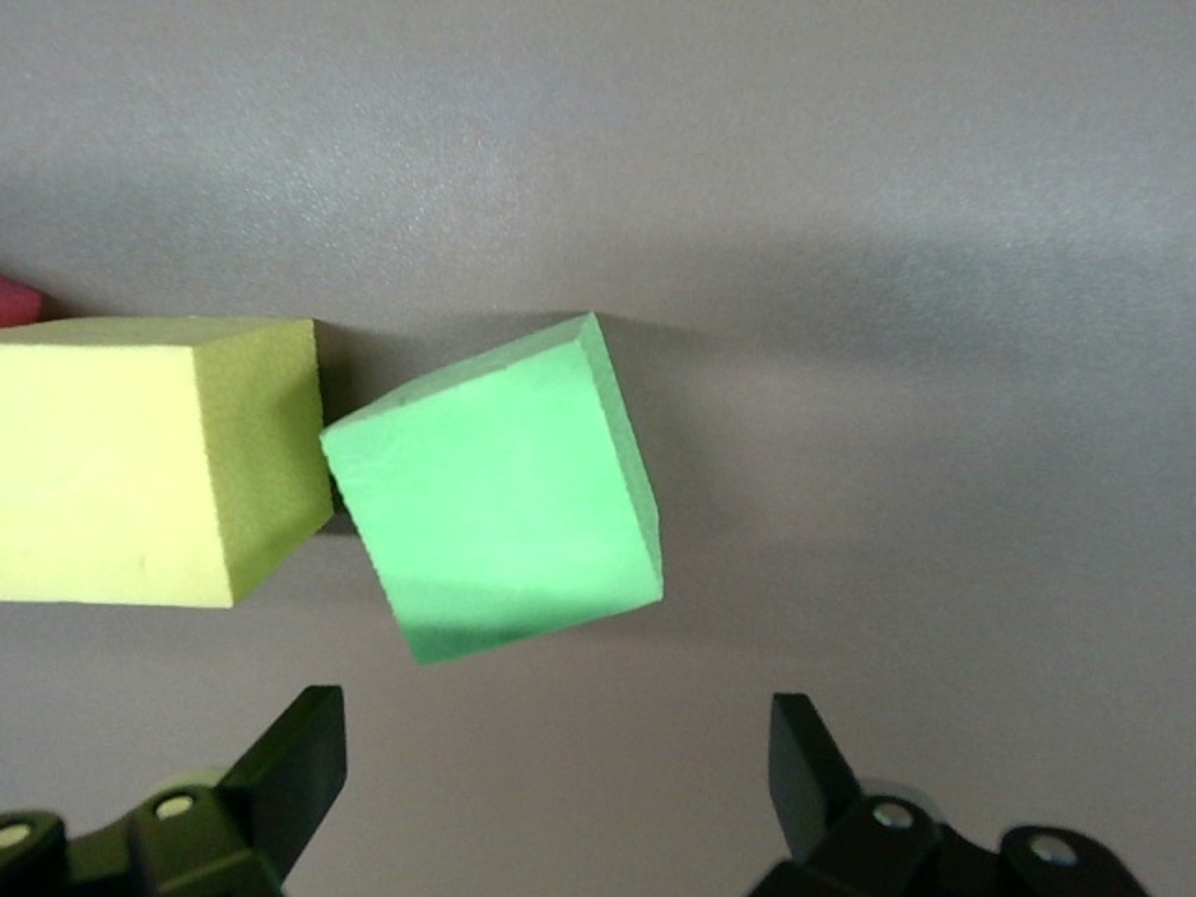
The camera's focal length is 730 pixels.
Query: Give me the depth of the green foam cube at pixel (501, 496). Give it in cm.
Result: 15.5
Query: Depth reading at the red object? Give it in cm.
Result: 19.7
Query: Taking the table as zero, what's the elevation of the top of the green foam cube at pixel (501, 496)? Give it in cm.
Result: 6.0
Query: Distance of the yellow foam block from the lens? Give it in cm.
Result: 15.5
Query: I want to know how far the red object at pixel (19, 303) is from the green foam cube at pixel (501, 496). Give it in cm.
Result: 15.3
